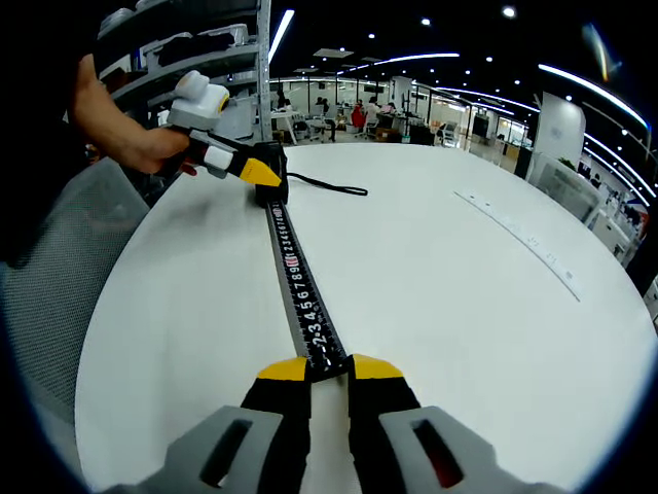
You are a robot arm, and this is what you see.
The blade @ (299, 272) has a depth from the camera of 0.18 m.
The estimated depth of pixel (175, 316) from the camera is 0.15 m.
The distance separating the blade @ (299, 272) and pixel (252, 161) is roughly 0.15 m.
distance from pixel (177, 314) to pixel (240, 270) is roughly 0.07 m
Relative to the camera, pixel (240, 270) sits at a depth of 0.19 m.
